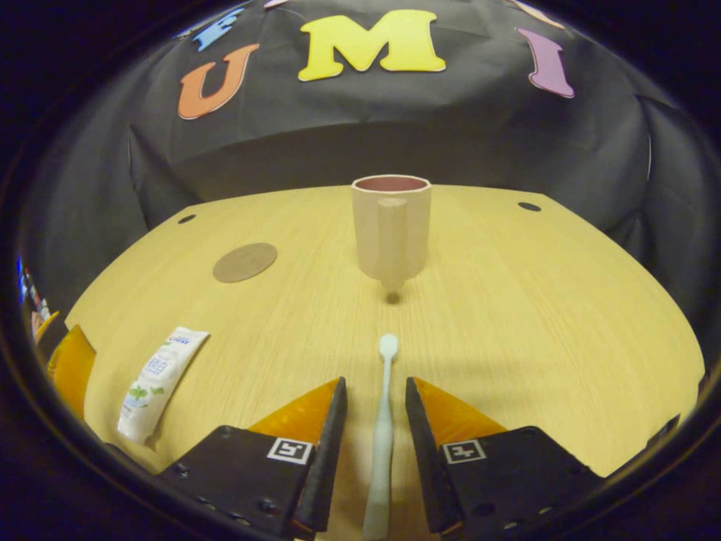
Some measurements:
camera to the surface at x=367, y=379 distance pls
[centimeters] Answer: 15.8 centimeters.
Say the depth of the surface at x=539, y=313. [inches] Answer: 7.3 inches.
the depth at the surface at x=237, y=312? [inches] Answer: 8.8 inches.
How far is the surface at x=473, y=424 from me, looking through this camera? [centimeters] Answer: 7.9 centimeters.
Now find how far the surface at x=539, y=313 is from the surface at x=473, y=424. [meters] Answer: 0.168 meters.
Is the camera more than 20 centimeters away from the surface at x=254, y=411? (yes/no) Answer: No.
